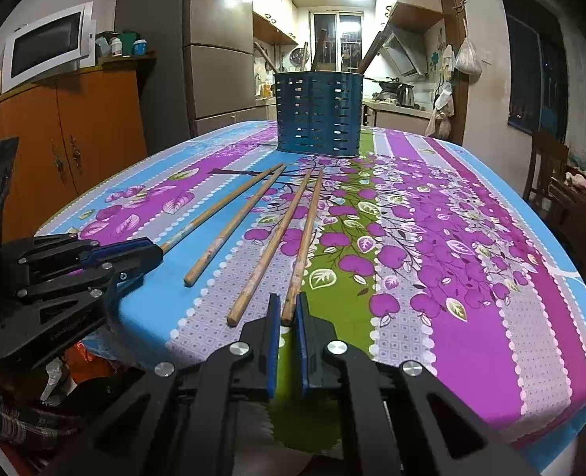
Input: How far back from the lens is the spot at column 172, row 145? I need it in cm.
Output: 97.1
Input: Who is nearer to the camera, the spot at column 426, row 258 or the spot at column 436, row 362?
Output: spot at column 436, row 362
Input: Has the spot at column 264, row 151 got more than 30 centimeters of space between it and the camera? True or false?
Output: true
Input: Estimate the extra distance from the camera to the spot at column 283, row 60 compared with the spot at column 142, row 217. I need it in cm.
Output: 262.7
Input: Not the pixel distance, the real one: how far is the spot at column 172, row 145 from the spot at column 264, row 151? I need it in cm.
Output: 81.1
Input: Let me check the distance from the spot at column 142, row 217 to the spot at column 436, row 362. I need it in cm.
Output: 28.6
